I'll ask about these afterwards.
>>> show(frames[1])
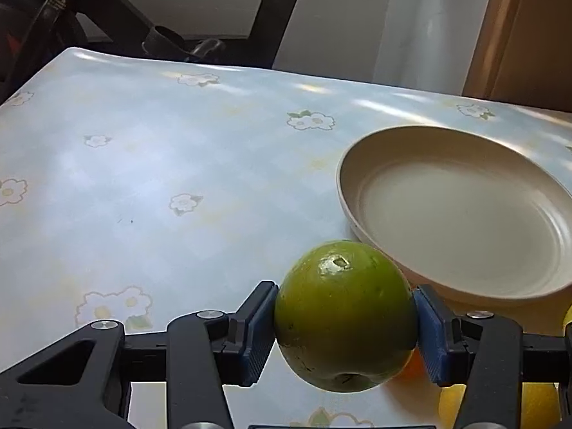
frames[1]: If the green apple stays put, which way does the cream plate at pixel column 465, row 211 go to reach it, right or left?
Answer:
left
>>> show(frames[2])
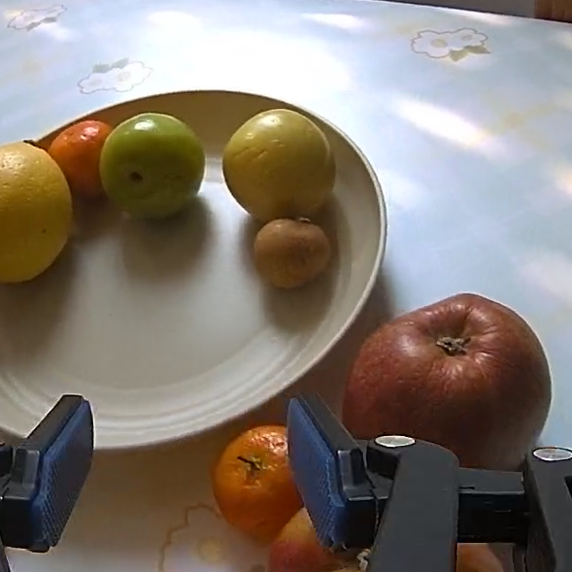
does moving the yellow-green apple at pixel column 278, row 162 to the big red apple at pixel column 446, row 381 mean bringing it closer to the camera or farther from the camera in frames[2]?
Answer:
closer
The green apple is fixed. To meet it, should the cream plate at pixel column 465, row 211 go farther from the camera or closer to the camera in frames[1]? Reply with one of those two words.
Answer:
closer
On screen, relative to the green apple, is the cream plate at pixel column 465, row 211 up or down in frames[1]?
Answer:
up
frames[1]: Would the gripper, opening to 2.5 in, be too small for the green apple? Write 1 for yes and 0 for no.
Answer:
0
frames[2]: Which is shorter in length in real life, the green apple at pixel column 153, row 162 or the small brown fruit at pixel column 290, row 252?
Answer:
small brown fruit
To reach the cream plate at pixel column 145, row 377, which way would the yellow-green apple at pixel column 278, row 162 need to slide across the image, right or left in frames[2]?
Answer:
left
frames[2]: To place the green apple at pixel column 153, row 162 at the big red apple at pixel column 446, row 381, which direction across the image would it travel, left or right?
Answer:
right
